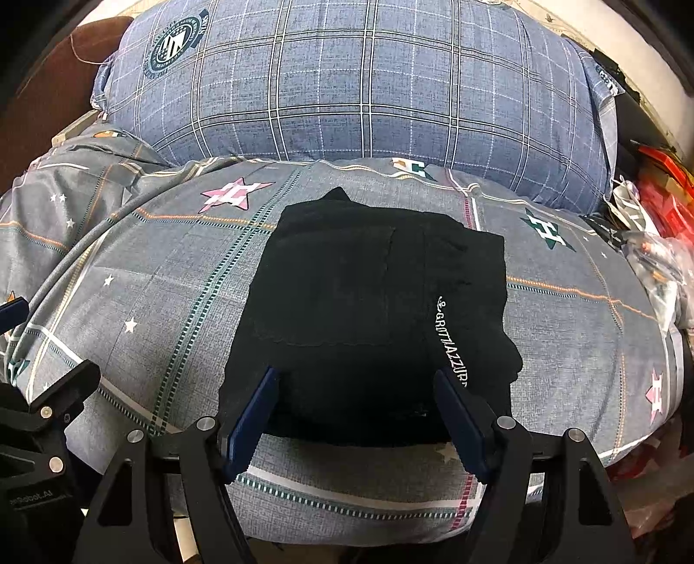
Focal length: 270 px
Question: Check whether the distance from the camera to the spot at <486, 379> is below 10 in.
(A) No (B) Yes
Answer: (B)

Question: How far from the spot at <276, 188> is the spot at <350, 358>?
(A) 15.3 in (B) 7.0 in (C) 10.4 in (D) 4.8 in
Answer: (C)

Question: The spot at <240, 477> — depth?
(A) 5.5 in (B) 23.2 in (C) 11.2 in (D) 47.8 in
Answer: (A)

Question: If you measured from the camera, how much farther would the spot at <324, 175> be than the spot at <187, 229>?
(A) 1.4 in (B) 2.2 in (C) 3.5 in
Answer: (C)

Question: Please determine whether the spot at <350, 358> is closer to the camera than the spot at <463, 418>.
(A) No (B) Yes
Answer: (A)

Question: For this image, determine the depth of the spot at <276, 188>.
(A) 6.9 in (B) 12.4 in
Answer: (B)

Question: how far the spot at <486, 379> from the spot at <324, 175>
(A) 12.8 in (B) 22.1 in (C) 38.3 in (D) 66.3 in
Answer: (A)

Question: Find the distance between the spot at <187, 229> and the spot at <463, 418>.
(A) 21.8 in (B) 7.0 in (C) 12.4 in
Answer: (C)

